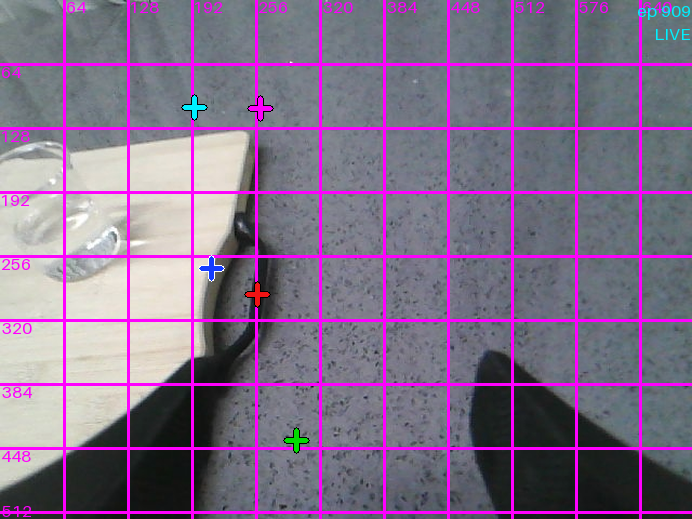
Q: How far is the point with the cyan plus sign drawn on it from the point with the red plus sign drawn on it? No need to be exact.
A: 23 cm
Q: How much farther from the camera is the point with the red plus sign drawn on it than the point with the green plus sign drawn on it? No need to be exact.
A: 4 cm
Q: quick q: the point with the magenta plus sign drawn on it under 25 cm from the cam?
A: no
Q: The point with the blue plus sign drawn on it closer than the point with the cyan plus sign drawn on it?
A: yes
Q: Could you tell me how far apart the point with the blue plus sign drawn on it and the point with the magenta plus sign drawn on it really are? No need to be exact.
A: 18 cm
